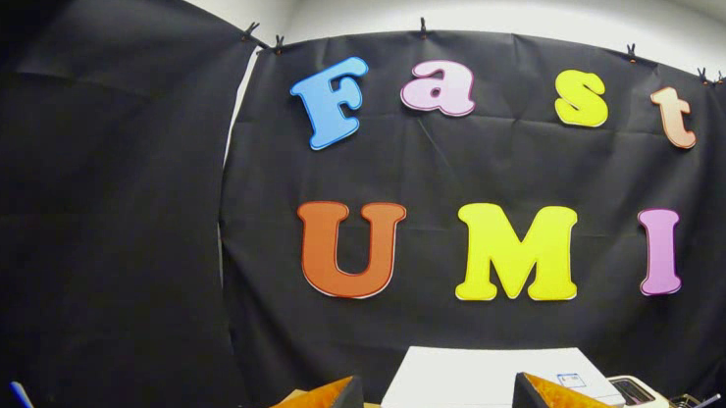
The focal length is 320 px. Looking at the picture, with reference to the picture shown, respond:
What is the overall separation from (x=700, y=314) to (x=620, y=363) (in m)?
0.319

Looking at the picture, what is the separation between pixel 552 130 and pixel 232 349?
1176 mm

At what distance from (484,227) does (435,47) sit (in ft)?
2.213

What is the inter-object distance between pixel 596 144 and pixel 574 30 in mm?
554

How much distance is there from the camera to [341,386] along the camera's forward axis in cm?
12.6

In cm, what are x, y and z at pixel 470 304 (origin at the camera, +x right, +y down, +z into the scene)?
(26.8, 29.2, 72.7)

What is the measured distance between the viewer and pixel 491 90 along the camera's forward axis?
2.669 ft

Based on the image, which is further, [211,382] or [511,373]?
[211,382]

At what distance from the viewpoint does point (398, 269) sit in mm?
785

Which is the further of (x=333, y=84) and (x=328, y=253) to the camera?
(x=333, y=84)

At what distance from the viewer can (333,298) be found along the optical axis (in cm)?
80.7

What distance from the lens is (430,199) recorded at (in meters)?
0.805

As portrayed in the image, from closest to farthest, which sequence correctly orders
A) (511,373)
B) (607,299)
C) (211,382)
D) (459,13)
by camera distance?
1. (511,373)
2. (607,299)
3. (211,382)
4. (459,13)

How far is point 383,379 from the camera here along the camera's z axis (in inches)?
28.56

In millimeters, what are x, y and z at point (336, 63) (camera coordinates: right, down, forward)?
(-120, -535, 963)

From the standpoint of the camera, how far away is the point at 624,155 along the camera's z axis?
25.89 inches

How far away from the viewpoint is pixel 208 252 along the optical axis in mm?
818

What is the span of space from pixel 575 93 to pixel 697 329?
92.2 centimetres

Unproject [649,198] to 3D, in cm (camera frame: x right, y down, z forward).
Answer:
(80.3, -5.2, 61.9)

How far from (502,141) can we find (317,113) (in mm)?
553

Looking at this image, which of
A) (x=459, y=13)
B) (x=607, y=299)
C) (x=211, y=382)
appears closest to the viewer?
(x=607, y=299)

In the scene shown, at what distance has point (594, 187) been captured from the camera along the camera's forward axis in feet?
2.241

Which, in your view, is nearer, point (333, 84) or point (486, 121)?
point (486, 121)
